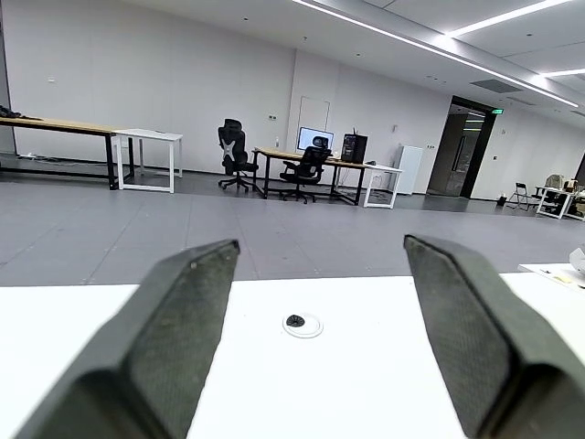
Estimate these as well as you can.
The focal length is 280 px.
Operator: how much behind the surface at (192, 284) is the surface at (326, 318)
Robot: From the camera, the surface at (326, 318) is more distant than the surface at (192, 284) by 35.7cm.
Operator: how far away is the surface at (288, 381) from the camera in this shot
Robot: Seen from the camera, the surface at (288, 381) lies at a depth of 30.7cm.
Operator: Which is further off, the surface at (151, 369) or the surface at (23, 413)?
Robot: Between the surface at (151, 369) and the surface at (23, 413), the more distant from the lens is the surface at (23, 413).
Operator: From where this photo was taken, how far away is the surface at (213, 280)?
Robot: Seen from the camera, the surface at (213, 280) lies at a depth of 8.1cm.
